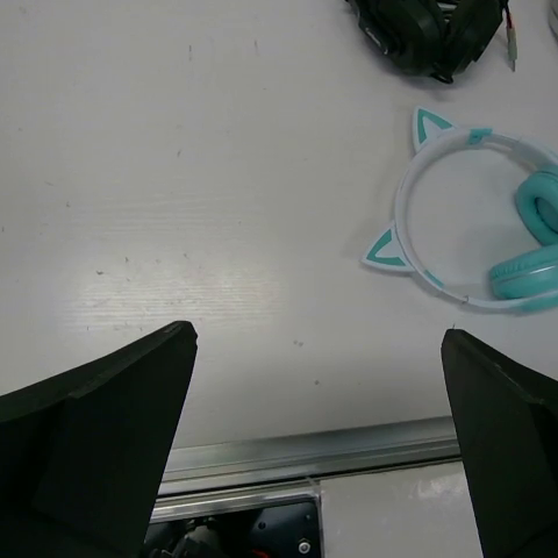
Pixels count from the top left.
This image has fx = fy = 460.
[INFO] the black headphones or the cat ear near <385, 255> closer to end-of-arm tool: the cat ear
